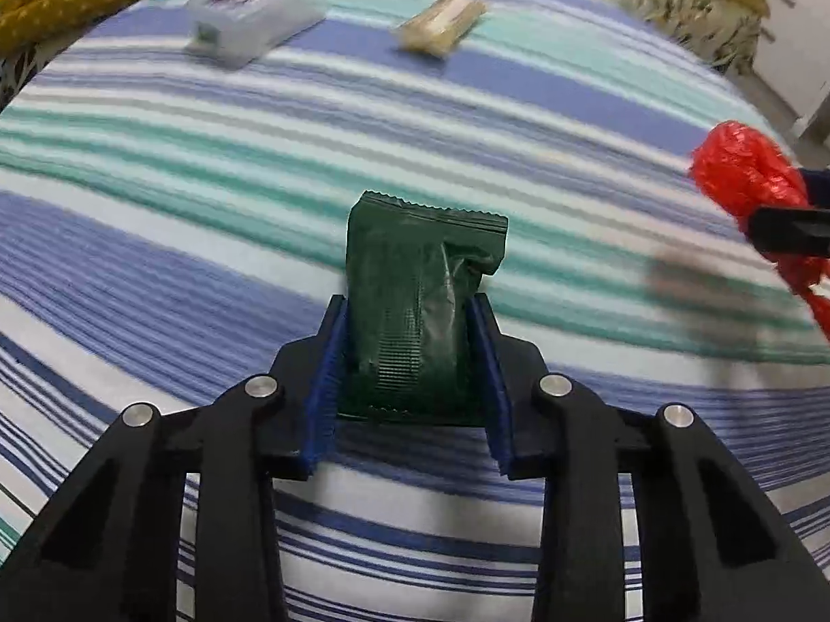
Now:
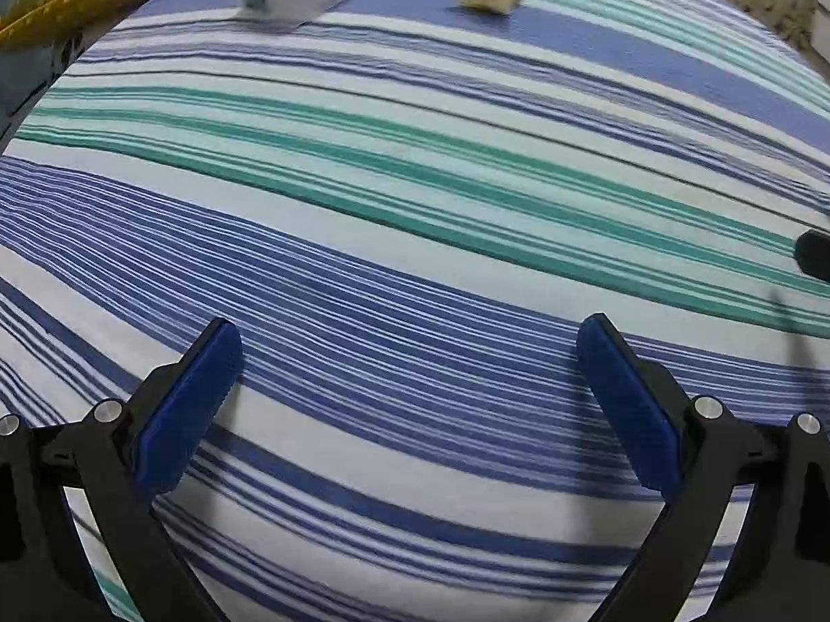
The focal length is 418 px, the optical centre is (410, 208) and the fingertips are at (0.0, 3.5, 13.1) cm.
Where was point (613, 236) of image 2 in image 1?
[543, 276]
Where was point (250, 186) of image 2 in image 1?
[206, 224]
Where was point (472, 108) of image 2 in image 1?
[415, 153]
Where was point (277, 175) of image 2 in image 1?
[232, 215]
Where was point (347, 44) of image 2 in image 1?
[295, 84]
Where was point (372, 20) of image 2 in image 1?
[319, 58]
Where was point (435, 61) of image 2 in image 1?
[379, 104]
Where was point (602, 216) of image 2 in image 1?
[534, 258]
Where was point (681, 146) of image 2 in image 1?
[613, 188]
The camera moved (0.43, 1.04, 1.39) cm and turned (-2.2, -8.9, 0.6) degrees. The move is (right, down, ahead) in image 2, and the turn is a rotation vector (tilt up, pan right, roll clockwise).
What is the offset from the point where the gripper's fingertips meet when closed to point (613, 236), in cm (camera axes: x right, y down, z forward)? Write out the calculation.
Match in image 1: (543, 276)
Lens distortion: large, but it mostly cancels out here
Corrected for the turn = (543, 276) rotated by (2.2, 8.9, -0.6) degrees = (619, 262)
Parallax in y = 262 - 236 = 26 px
Pixels from centre = 262 - 208 = 54 px
Depth = (focal length × move down - pixels from centre × move ahead) / parallax = (418 × 1.04 - 54 × 1.39) / 26 = (434.72 - 75.06) / 26 = 359.66 / 26 = 13.8 cm
Right of the camera ≈ 7.4 cm
Down from the camera ≈ 1.0 cm
Offset = (right, down, depth) - fingertips = (7.4, 1.0, 13.8) - (0.0, 3.5, 13.1) = (7.4, -2.5, 0.7) cm
If I closed now, would that point be between the fingertips? no
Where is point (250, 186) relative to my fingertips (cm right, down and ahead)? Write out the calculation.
Match in image 1: (206, 224)
Lens distortion: too large to triangulate
Estimated depth ≈ 15.4 cm
Right of the camera ≈ -6.2 cm
Down from the camera ≈ -0.9 cm
Offset = (right, down, depth) - fingertips = (-6.2, -0.9, 15.4) - (0.0, 3.5, 13.1) = (-6.2, -4.4, 2.3) cm
If I closed now, would that point be between the fingertips? no
